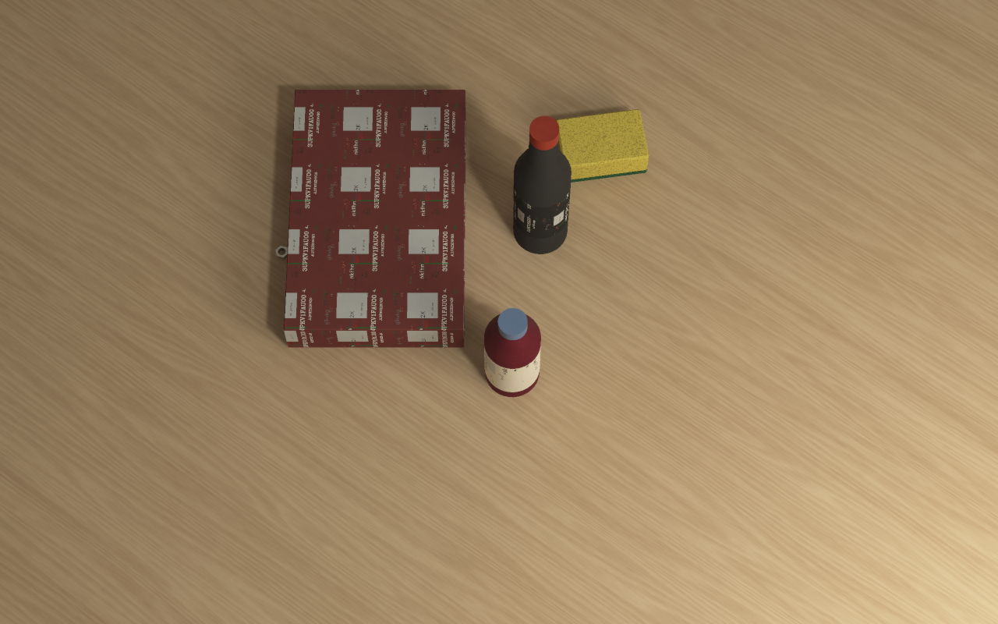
The picture puts the sponge at (604, 145) at a depth of 223 centimeters.
The estimated depth of the box at (376, 219) from the camera is 219 centimeters.
The bottle at (542, 190) and the sponge at (604, 145) sit about 17 centimeters from each other.
The distance from the spot at (452, 97) to the box at (376, 219) is 17 centimeters.
The actual distance between the spot at (649, 457) and the spot at (331, 160) is close to 47 centimeters.
As far as I can tell, the bottle at (542, 190) is 209 centimeters from the camera.
The distance from the camera to the spot at (505, 344) is 206 centimeters.
Measured in 3D, the distance from the spot at (299, 165) to the spot at (505, 344) is 33 centimeters.
